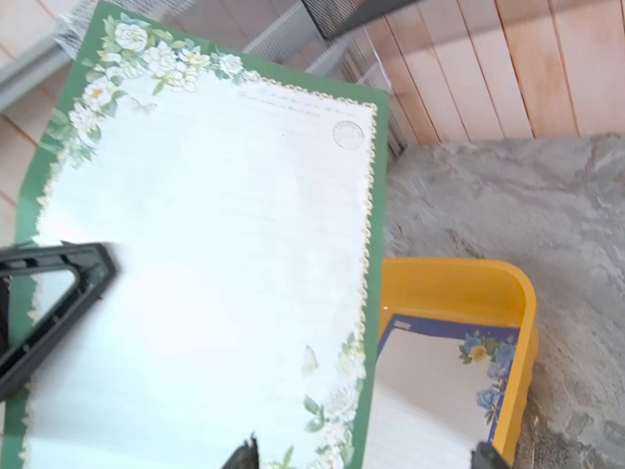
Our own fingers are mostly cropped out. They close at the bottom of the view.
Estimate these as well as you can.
| pre-approach fingertip alignment for the paper at (209, 160) | Left 7.8 cm, up 3.5 cm |
| forward gap from fingertips along the gripper's axis to the paper at (209, 160) | 12.7 cm |
